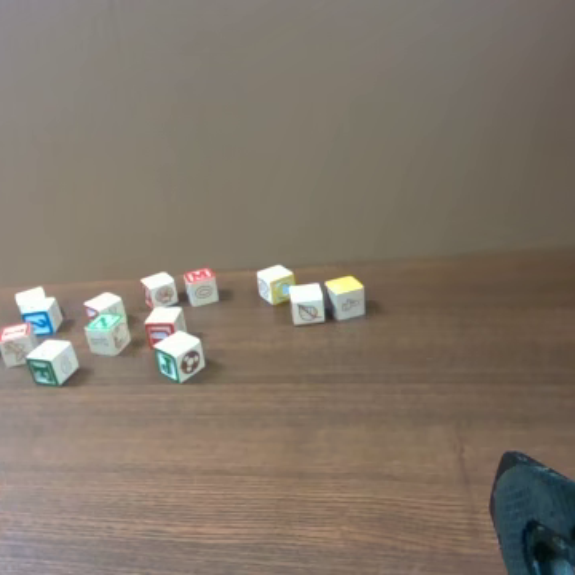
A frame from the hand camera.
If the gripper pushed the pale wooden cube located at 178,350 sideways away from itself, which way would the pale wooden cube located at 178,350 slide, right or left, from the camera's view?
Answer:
left
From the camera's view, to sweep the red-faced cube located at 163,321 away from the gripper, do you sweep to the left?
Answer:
yes
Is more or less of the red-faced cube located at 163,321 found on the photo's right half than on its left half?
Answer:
less
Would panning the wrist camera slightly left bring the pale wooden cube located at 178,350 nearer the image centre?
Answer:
yes
